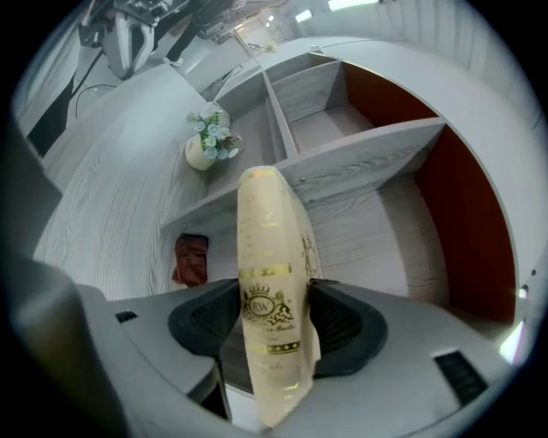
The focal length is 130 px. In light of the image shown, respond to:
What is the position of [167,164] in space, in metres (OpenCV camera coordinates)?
(-0.315, -0.152, 0.304)

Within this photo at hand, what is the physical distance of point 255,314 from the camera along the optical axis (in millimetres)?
75

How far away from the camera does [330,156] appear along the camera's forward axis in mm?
126

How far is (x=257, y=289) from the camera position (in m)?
0.08

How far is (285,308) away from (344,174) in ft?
0.55

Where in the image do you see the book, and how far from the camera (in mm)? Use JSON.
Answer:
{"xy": [272, 291], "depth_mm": 79}

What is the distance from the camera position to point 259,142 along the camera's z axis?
394 mm

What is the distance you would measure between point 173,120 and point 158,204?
329 mm

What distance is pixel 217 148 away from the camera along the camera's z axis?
33.5 cm

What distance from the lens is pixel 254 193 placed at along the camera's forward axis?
0.10 metres

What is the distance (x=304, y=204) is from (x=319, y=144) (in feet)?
0.59

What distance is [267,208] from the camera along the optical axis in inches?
4.19

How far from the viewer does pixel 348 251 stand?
193 millimetres

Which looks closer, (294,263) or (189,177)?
(294,263)

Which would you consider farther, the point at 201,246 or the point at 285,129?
the point at 201,246

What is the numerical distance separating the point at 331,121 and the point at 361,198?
24.5 cm

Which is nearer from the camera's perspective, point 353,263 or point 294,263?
point 294,263

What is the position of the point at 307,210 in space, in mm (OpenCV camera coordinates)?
(66, -10, 243)
